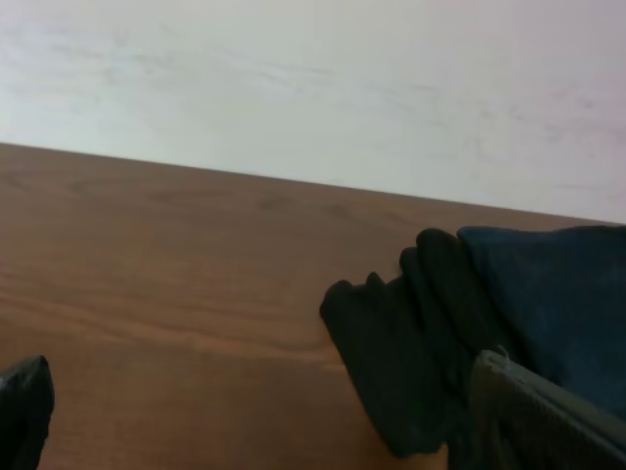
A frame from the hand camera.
The forward distance from the fingertips along the gripper's pointing direction to the fabric at [581, 281] is 22.5 centimetres.
The side of the gripper that the fabric at [581, 281] is on is the right.
